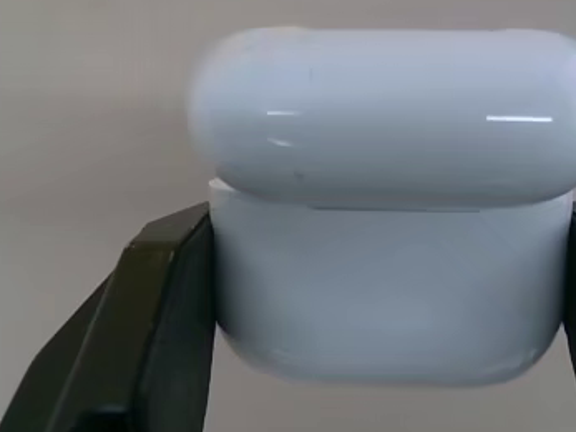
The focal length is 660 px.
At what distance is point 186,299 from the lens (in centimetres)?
7.9

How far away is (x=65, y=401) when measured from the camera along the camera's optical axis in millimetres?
64

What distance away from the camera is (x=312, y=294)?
3.51 inches

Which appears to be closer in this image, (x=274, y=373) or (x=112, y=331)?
(x=112, y=331)

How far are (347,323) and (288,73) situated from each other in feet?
0.114

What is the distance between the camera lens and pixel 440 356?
0.289ft

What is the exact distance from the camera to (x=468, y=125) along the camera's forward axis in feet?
0.238

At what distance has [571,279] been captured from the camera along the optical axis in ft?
0.286

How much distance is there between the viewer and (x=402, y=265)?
86 mm

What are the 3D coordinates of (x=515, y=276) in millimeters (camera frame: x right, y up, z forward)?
(30, -8, 85)

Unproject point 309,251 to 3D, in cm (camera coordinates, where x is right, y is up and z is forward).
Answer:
(0.3, -0.5, 8.8)

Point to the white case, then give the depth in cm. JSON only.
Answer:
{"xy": [395, 223], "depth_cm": 8.5}

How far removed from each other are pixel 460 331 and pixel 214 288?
35 millimetres

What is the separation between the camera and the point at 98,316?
70 millimetres
